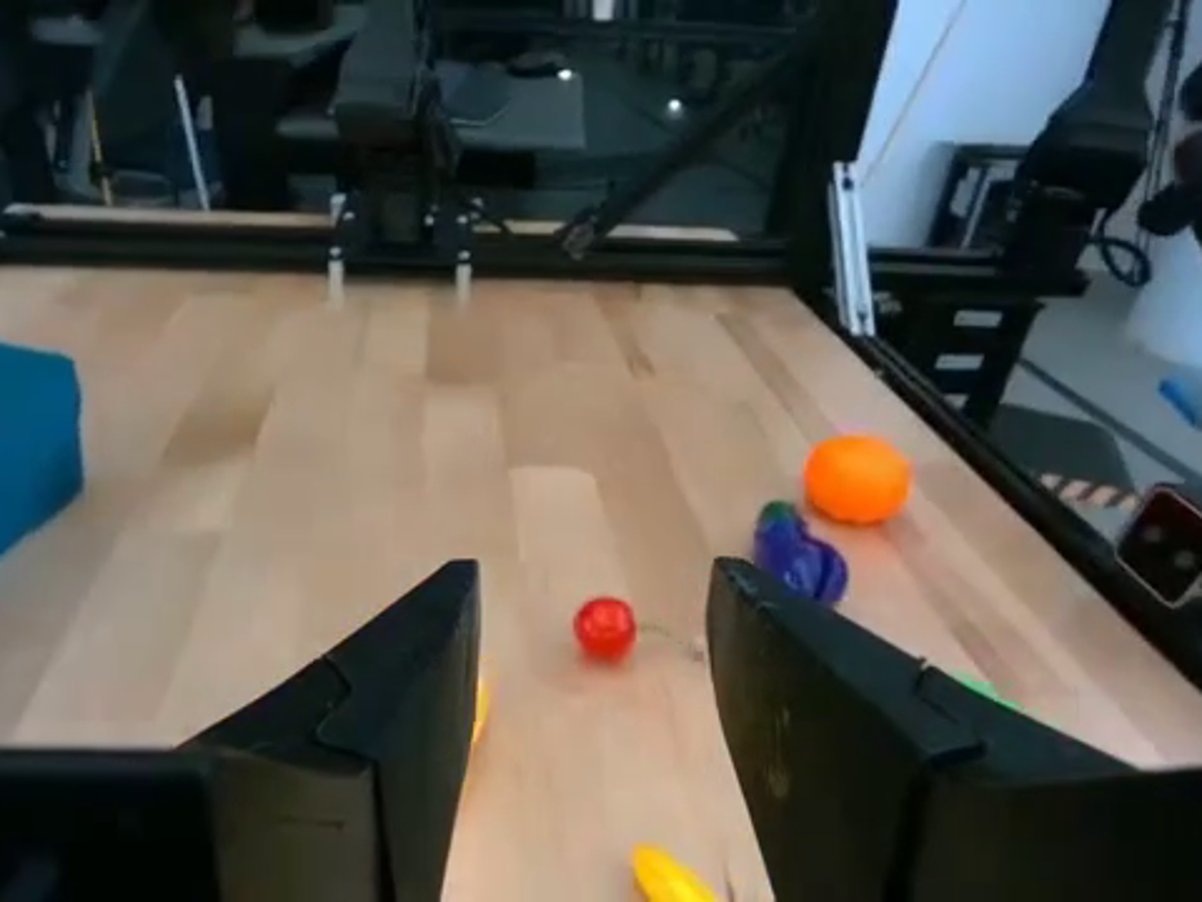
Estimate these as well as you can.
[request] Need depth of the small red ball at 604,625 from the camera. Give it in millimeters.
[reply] 318 mm
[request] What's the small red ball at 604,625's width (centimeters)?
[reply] 2.4 cm
